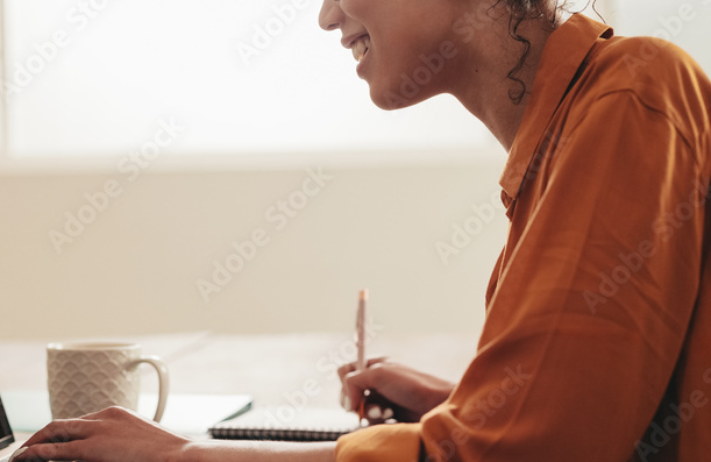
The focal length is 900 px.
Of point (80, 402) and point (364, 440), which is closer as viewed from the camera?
point (364, 440)

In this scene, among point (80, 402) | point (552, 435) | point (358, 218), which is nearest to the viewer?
point (552, 435)

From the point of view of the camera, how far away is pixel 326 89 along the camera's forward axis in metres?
3.30

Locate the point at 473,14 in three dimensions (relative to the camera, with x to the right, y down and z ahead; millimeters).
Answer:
(133, -244, 1012)

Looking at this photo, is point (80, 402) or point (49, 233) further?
point (49, 233)

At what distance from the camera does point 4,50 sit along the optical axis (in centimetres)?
333

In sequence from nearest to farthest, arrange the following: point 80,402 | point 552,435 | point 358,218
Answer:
point 552,435 < point 80,402 < point 358,218

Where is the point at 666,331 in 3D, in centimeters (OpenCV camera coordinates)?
(26, 8, 74)

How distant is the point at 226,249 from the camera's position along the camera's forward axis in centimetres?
323

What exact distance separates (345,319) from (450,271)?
0.41m

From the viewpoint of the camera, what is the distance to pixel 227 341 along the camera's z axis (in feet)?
7.06

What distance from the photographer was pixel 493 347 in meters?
0.70

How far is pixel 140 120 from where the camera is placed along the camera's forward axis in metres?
3.32

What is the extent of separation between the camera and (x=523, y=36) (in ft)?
3.32

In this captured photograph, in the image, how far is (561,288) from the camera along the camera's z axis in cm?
70

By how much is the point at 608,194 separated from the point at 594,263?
0.06 m

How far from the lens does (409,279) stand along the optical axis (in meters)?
3.19

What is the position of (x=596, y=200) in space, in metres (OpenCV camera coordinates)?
(0.19, -0.02, 0.73)

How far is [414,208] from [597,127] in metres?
2.42

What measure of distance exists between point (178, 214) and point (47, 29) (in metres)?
0.86

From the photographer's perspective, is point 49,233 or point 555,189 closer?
point 555,189

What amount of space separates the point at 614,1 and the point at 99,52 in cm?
188

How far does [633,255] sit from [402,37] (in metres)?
0.42
